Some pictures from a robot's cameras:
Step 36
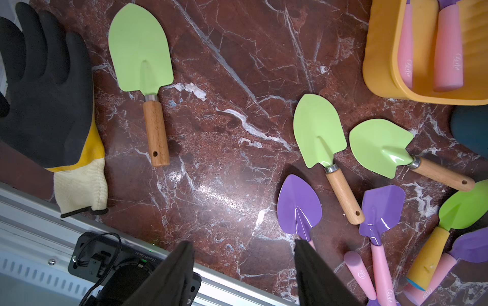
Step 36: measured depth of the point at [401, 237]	30.1 cm
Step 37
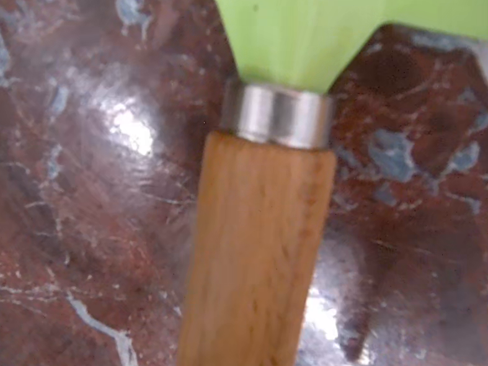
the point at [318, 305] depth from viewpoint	9.8 cm
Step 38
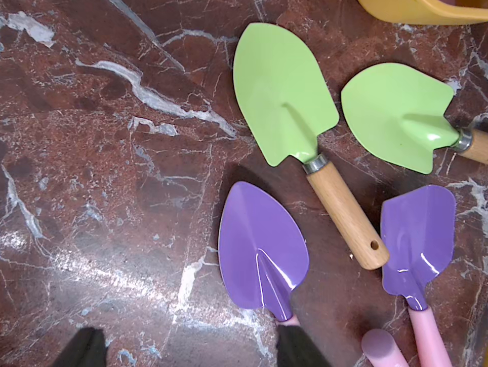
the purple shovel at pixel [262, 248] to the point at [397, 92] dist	16.2 cm
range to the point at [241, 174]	26.8 cm
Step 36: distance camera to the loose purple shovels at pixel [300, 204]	27.0 cm
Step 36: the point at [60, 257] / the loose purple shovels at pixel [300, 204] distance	35.9 cm
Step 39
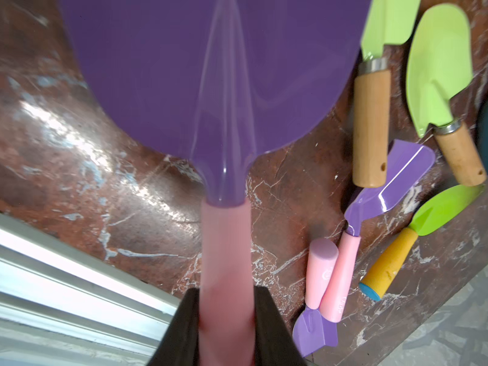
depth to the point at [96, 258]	13.7 cm
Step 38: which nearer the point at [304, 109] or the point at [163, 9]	the point at [163, 9]
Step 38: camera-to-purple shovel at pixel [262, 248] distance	27.5 cm
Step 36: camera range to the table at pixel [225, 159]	25.8 cm
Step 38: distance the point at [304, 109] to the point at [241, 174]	6.9 cm
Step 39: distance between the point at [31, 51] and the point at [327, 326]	38.8 cm
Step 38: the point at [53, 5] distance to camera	20.5 cm
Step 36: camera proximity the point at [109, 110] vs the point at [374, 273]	the point at [109, 110]
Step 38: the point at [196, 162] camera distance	25.5 cm
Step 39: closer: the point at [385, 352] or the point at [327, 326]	the point at [327, 326]
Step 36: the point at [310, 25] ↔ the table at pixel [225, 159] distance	21.1 cm
